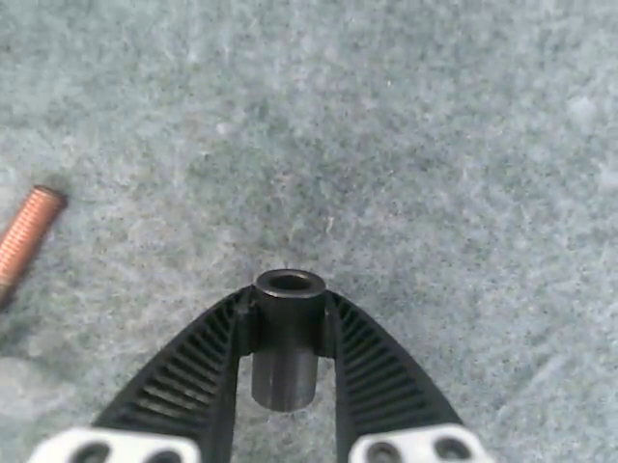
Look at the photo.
From the viewpoint of this photo, the spot at (168, 18) is 134 millimetres away.
The depth of the black cylindrical metal sleeve at pixel (286, 366) is 117 millimetres.
From the look of it, the spot at (220, 96) is 136 millimetres from the camera.
For the spot at (42, 73) versus the spot at (245, 332), closer to the camera is the spot at (245, 332).
